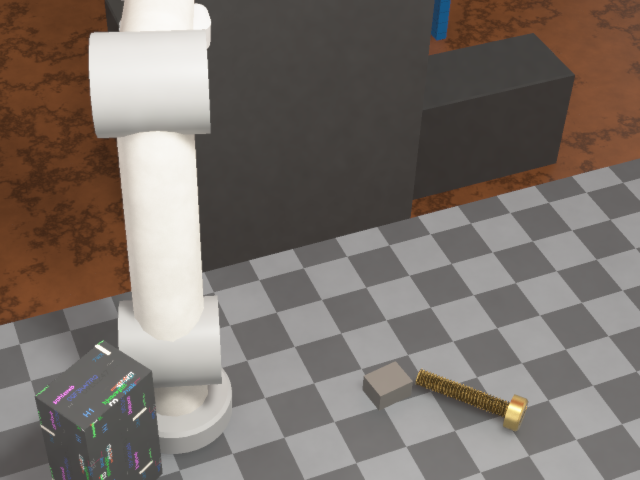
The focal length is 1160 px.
Q: State how much farther from the camera the block at pixel (387, 385) is than the box at pixel (101, 419).
A: Approximately 0.21m.
Q: State how much farther from the camera the surface at (614, 105) is than the bolt at pixel (477, 398).
A: Approximately 1.78m.
Q: State how much farther from the camera the surface at (58, 21) is than the surface at (353, 159).
A: Approximately 1.07m.
Q: State how much farther from the camera the surface at (327, 38) is than the surface at (97, 346).
A: Approximately 0.87m.
Q: Let me know the depth of the surface at (194, 355).
A: Approximately 1.16m.
Q: Estimate how far from the lens the surface at (104, 367) is.
A: Approximately 1.10m.
